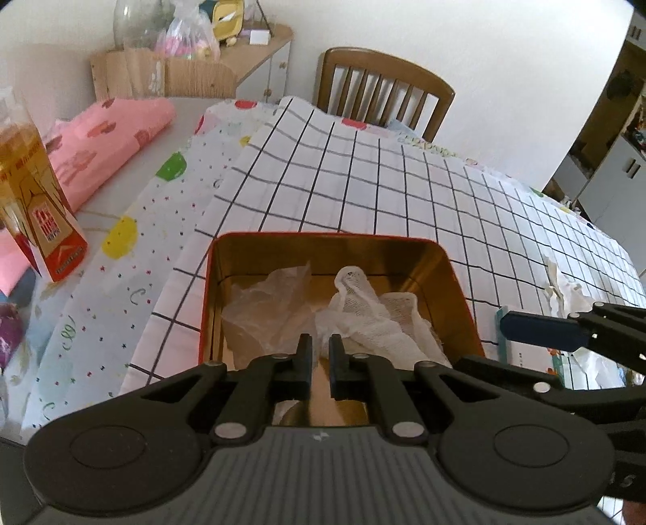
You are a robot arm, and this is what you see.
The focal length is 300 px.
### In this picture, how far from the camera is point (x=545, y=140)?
965 millimeters from the camera.

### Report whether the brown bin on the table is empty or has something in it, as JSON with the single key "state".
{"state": "has something in it"}

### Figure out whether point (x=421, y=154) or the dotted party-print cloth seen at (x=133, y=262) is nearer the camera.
Closer: the dotted party-print cloth seen at (x=133, y=262)

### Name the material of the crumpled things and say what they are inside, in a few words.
Plastic bags, inside the brown bin

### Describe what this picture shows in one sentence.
A black gripper reaches over a table covered with patterned cloths, where a brown bin holds crumpled translucent plastic bags, with a wooden chair and white cabinets in the background.

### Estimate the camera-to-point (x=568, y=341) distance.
Around 134 millimeters.

